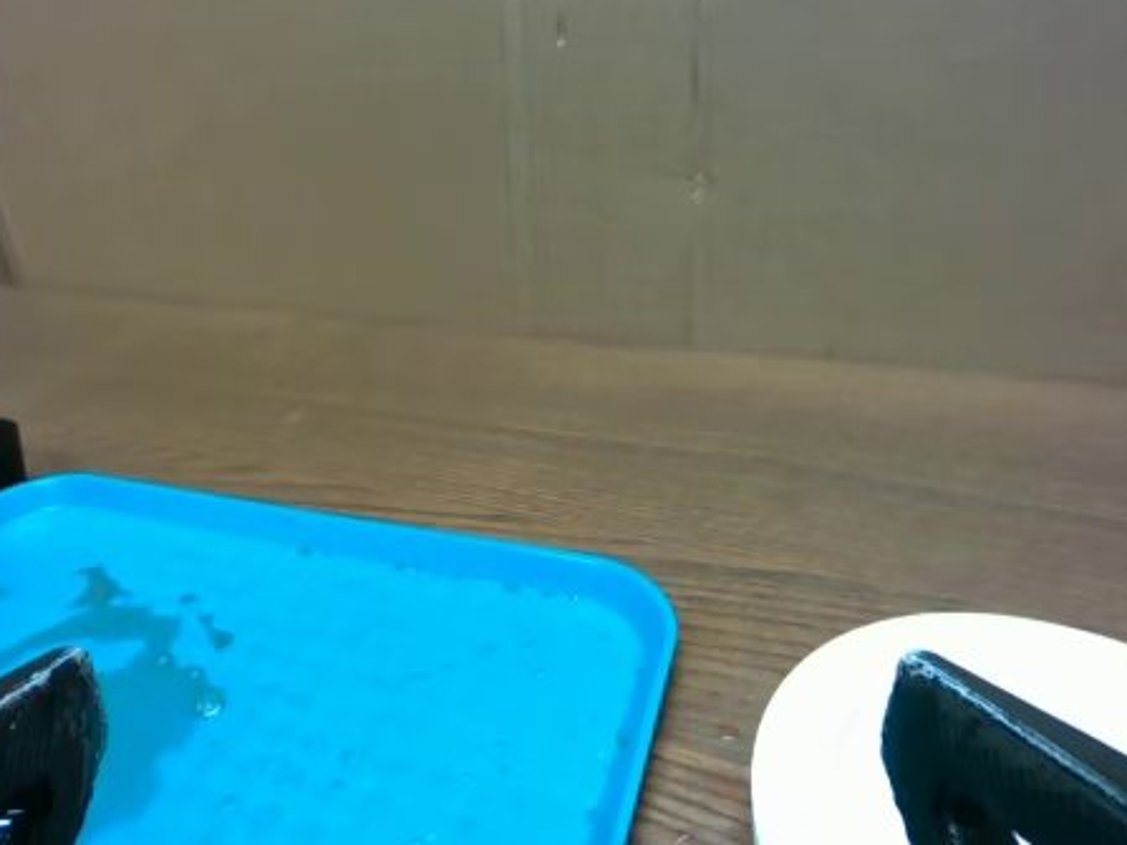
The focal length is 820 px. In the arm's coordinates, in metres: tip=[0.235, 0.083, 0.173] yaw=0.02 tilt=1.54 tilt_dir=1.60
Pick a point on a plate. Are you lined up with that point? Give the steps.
Plate: pixel (497, 750)
Where the gripper would land if it went straight down: below the image
Offset right in the image: about -0.013 m
Offset up in the image: about 0.146 m
Image right, in the arm's axes = (cos(yaw), sin(yaw)) = (cos(0.02), sin(0.02)) = (1.000, 0.020)
Image up, in the arm's axes = (-sin(yaw), cos(yaw)) = (-0.020, 1.000)
Move = offset right * image right + offset up * image up = -0.013 * (1.000, 0.020) + 0.146 * (-0.020, 1.000) = (-0.016, 0.146) m
Goal = tip + move = (0.235, 0.083) + (-0.016, 0.146) = (0.219, 0.229) m
Length of the move = sqrt((-0.016)^2 + 0.146^2) = 0.147 m
Lined up (within 0.02 m)? 0.147 >= 0.02, so no
